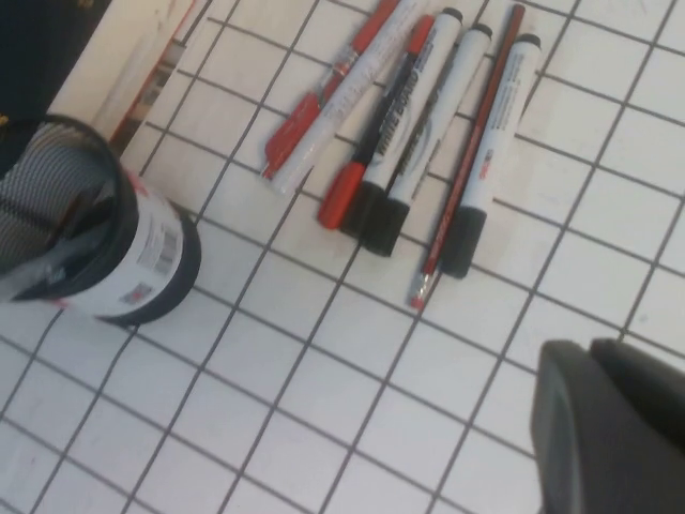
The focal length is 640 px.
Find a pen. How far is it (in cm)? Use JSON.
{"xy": [389, 214], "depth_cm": 35.4}
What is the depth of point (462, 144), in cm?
36.9
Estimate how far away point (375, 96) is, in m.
0.385
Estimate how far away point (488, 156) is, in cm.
34.9
